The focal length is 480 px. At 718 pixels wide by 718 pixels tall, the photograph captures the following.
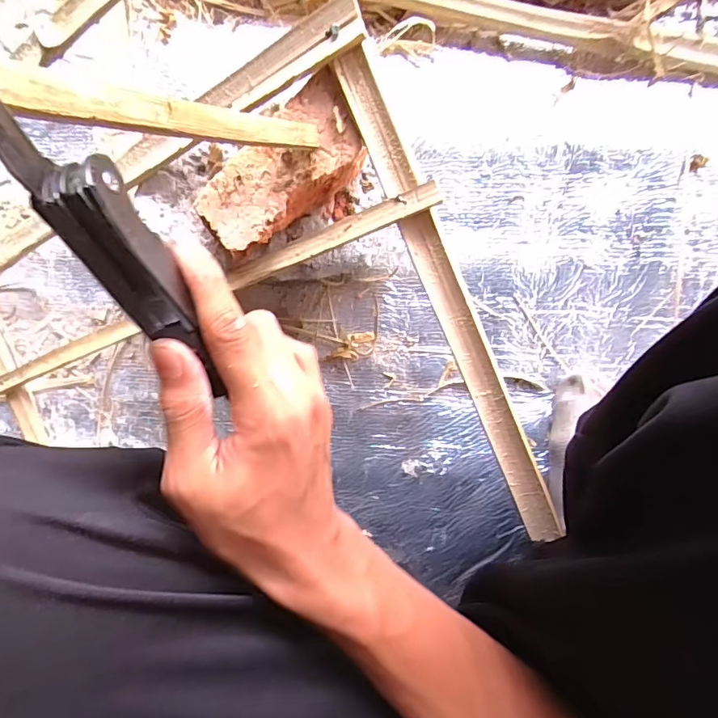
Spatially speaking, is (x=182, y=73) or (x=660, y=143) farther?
(x=182, y=73)

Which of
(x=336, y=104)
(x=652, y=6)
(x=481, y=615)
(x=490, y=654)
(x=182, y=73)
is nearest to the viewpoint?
(x=490, y=654)

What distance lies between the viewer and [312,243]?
1.157ft

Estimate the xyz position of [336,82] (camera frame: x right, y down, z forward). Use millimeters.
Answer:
(-15, -186, 323)

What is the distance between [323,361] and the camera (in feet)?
1.619

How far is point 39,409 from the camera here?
0.540 meters

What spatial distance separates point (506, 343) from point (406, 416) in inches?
4.88

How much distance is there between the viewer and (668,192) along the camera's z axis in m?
0.430

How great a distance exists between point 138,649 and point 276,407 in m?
0.122

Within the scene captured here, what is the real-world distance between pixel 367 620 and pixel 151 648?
10.0 cm

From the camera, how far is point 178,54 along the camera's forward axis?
1.589ft

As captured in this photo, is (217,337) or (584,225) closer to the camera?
(217,337)

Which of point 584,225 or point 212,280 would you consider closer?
point 212,280

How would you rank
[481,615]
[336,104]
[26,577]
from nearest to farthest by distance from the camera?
1. [26,577]
2. [481,615]
3. [336,104]

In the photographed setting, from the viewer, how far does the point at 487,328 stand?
1.559 feet

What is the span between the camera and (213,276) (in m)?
0.206

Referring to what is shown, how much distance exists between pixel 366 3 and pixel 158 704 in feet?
1.807

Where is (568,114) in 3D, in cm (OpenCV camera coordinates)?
(19.1, -22.3, 43.9)

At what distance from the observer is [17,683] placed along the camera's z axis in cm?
19.4

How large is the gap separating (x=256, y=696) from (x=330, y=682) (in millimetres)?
40

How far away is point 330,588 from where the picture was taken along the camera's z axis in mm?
239

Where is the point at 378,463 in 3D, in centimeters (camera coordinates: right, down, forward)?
(2.1, 10.9, 50.2)

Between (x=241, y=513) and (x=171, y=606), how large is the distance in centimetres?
5.5
